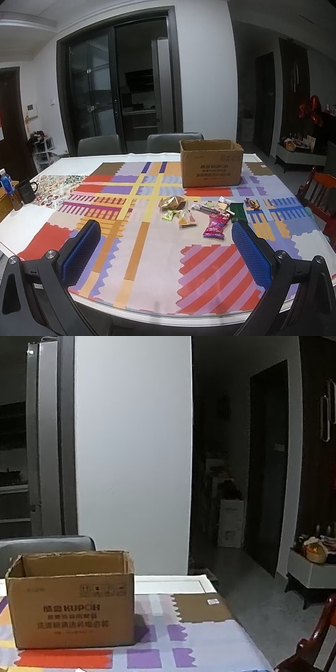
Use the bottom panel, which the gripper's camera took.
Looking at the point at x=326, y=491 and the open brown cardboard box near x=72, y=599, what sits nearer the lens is the open brown cardboard box near x=72, y=599.
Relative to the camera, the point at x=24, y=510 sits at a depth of 3.52 m.
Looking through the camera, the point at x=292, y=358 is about 2.63 m away.
